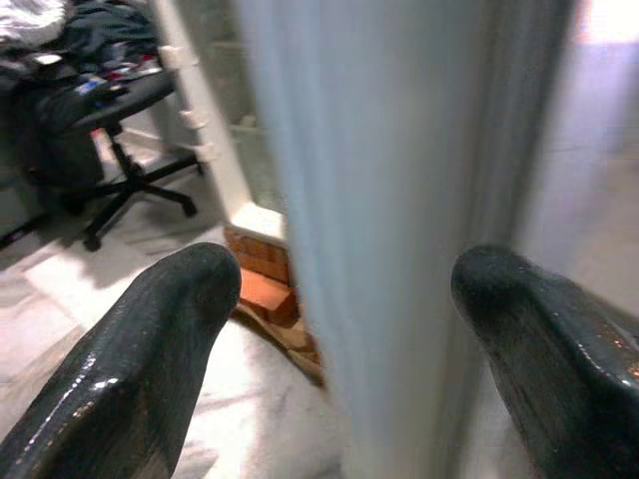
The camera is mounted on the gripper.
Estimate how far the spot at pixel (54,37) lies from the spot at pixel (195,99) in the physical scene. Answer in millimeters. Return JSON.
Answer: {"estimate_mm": 670}
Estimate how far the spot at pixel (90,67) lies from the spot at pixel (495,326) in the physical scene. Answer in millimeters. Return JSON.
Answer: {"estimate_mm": 1406}
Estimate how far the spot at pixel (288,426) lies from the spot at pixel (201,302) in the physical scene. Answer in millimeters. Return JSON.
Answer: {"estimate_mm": 866}
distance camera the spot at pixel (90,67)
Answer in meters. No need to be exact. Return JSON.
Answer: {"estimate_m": 1.18}
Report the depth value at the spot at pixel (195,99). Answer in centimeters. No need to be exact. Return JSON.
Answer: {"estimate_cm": 84}
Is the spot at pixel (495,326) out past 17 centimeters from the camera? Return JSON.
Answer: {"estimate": false}
